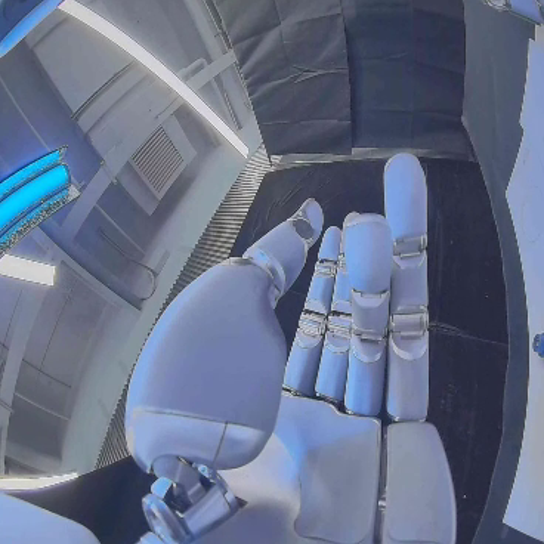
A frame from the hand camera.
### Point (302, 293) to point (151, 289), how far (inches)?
62 inches

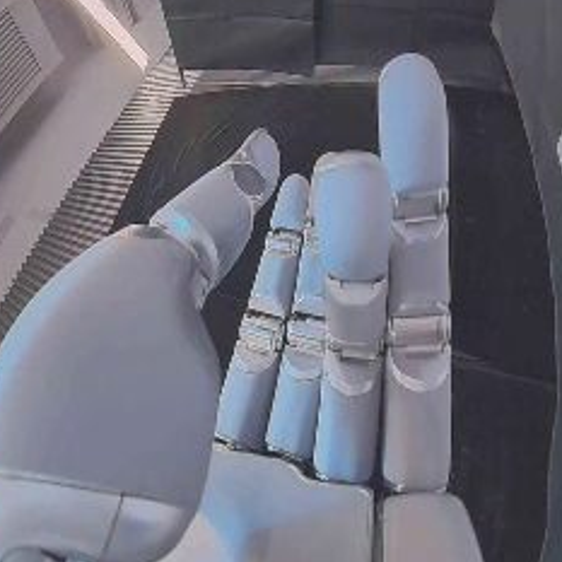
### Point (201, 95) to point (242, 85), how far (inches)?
7 inches

